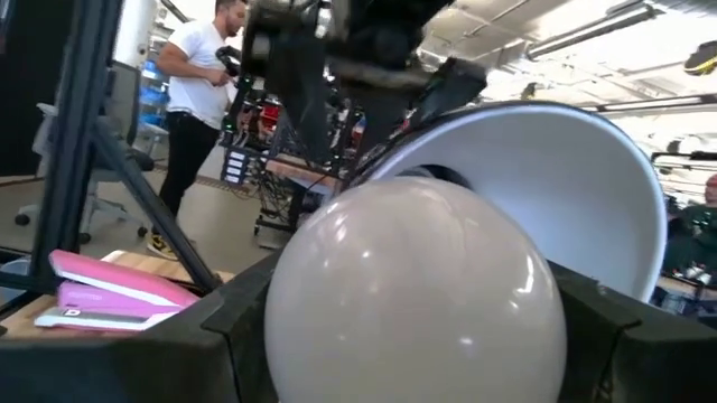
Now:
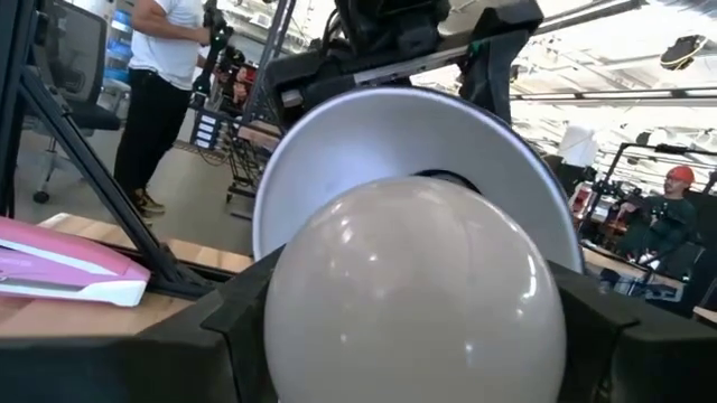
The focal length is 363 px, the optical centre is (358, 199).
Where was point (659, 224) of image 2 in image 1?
[704, 236]
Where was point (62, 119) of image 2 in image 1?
[126, 161]
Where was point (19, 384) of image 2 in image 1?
on the gripper
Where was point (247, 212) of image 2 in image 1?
[275, 243]
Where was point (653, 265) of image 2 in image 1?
[704, 280]
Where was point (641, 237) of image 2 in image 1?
[685, 250]
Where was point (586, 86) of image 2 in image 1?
[607, 98]
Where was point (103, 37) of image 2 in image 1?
[138, 85]
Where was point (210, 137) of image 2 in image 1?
[239, 172]
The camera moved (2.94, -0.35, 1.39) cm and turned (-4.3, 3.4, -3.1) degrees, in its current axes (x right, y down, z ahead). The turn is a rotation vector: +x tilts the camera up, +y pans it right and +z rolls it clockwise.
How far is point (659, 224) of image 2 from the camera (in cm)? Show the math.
Same point in image 1: (704, 236)
Lens distortion: small
With the camera's turn undone = (704, 236) rotated by (4.3, -3.4, 3.1) degrees = (661, 224)
Parallax in x = 661 - 659 = 2 px, too small to triangulate
Depth ≈ 288.7 cm
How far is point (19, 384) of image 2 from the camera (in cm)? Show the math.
Same point in image 1: it moves with the camera, so can't triangulate
Depth ≈ 3.5 cm
